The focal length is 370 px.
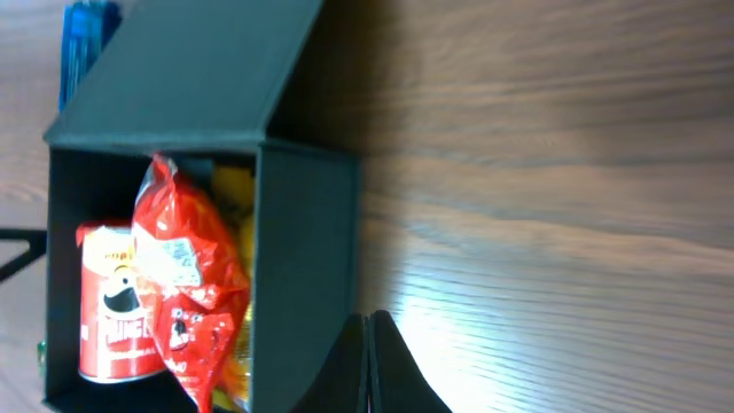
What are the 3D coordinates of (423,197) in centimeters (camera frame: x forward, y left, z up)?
(20.3, -3.3, 0.4)

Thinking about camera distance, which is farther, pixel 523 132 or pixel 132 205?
pixel 132 205

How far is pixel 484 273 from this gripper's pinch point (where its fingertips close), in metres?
0.112

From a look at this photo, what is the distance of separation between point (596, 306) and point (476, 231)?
62mm

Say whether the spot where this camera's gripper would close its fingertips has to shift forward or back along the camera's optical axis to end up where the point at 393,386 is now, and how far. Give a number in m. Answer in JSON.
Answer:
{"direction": "back", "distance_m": 0.037}

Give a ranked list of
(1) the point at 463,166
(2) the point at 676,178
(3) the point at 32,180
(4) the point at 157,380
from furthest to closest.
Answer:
(3) the point at 32,180, (4) the point at 157,380, (1) the point at 463,166, (2) the point at 676,178

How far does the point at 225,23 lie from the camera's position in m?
0.208

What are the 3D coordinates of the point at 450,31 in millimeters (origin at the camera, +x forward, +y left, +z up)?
(195, -46, 91)

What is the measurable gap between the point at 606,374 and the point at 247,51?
0.225 m

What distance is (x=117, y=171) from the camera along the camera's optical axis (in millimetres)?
268

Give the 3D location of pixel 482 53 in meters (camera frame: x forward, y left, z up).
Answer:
(0.188, -0.060, 0.077)

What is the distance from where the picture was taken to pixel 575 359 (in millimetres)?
169

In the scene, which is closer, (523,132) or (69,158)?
(523,132)

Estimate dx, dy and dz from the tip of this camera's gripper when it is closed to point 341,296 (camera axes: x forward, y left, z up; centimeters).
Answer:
(11.9, 1.3, -1.8)

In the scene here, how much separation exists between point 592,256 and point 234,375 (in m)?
0.199

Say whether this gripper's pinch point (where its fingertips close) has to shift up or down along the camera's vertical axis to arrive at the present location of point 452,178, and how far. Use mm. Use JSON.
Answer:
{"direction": "up", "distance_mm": 49}

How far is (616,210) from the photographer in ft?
0.528

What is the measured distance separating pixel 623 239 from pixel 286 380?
0.165 meters

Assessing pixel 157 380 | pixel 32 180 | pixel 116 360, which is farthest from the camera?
pixel 32 180

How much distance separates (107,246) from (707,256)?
0.313 meters

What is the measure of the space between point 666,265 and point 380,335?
0.145 metres

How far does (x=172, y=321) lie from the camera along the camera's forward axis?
0.211 meters

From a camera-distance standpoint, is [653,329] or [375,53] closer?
[653,329]

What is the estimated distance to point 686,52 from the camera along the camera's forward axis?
0.149 metres

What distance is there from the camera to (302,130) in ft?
0.794

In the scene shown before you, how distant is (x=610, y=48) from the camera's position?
16.1cm

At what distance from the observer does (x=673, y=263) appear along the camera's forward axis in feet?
0.497
